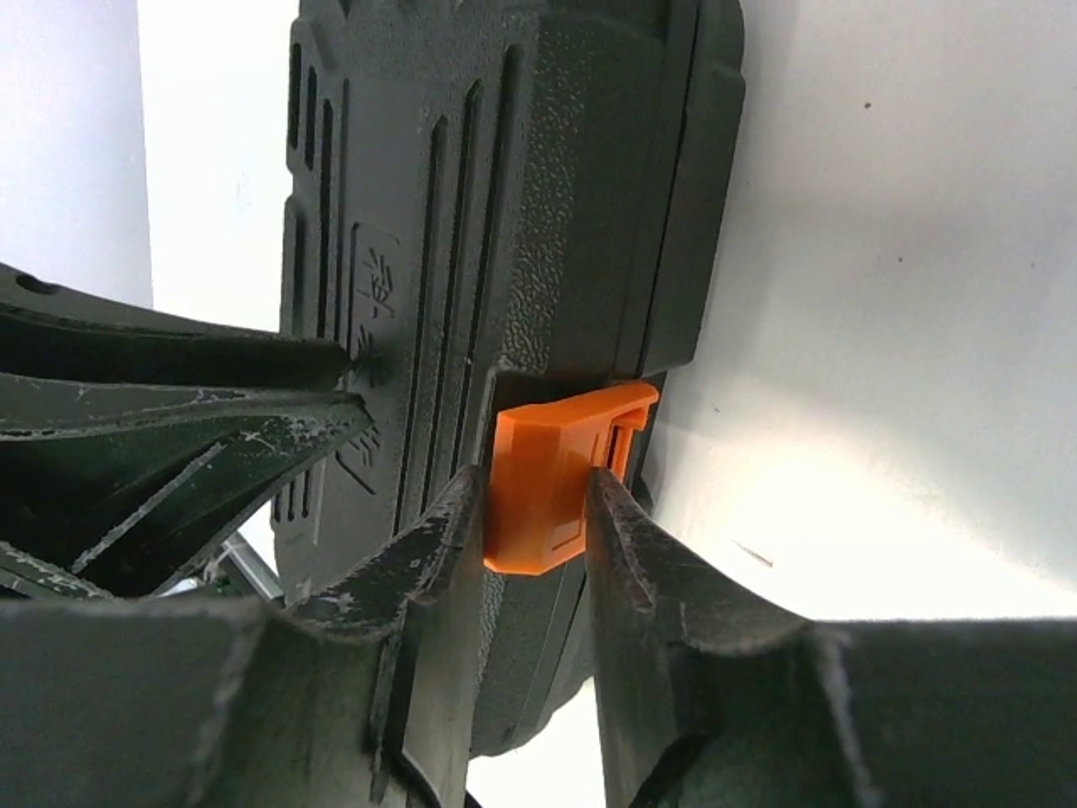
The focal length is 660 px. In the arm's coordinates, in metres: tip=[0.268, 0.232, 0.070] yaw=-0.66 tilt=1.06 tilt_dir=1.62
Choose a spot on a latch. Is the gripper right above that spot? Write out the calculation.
Latch: at (547, 480)
Going straight down, the gripper lands at: (698, 438)
Error right in the image ≈ 0.013 m (measured parallel to the ground, though from here the point appears left of the landing spot)
Error up in the image ≈ 0.003 m
Image right, in the arm's axes = (cos(yaw), sin(yaw)) = (cos(-0.66), sin(-0.66)) = (0.790, -0.613)
Image up, in the arm's axes = (-sin(yaw), cos(yaw)) = (0.613, 0.790)
Move = error right * image right + error up * image up = 0.013 * (0.790, -0.613) + 0.003 * (0.613, 0.790) = (0.012, -0.006) m
Target = tip + move = (0.268, 0.232) + (0.012, -0.006) = (0.280, 0.226) m
Length of the move = sqrt(0.012^2 + (-0.006)^2) = 0.013 m
Lined up (within 0.02 m)? 0.013 < 0.02, so yes
